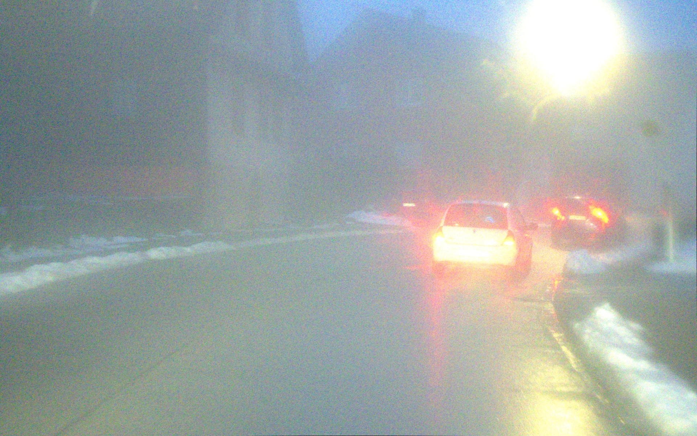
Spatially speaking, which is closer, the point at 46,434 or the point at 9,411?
the point at 46,434

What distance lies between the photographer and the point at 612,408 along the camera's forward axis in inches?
359

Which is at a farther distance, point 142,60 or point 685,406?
point 142,60

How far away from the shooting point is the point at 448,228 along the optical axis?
2236 cm

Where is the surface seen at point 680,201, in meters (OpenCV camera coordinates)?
(6.64, -0.24, 24.72)

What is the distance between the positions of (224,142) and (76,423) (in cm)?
2519

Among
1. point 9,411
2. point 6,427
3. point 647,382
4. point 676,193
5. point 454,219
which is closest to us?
point 6,427

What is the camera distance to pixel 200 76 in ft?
106

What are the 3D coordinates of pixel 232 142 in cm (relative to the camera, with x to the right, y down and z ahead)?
(-304, -189, 3335)

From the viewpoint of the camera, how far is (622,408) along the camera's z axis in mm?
9036

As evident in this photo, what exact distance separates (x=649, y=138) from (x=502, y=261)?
5.02m

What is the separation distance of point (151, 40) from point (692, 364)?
949 inches

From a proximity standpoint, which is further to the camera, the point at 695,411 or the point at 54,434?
the point at 695,411

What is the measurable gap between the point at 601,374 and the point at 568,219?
25872mm

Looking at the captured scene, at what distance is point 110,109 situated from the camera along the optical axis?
33.1 metres

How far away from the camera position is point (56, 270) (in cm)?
1739

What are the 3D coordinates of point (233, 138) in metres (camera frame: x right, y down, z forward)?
(-3.03, -2.01, 33.50)

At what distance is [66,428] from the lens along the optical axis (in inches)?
301

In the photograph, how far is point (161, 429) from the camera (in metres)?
7.73

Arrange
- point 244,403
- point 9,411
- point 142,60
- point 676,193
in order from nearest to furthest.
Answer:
point 9,411 → point 244,403 → point 676,193 → point 142,60

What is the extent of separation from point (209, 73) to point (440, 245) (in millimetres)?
12169

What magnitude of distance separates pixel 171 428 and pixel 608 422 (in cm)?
297

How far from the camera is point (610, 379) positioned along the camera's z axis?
34.4 feet
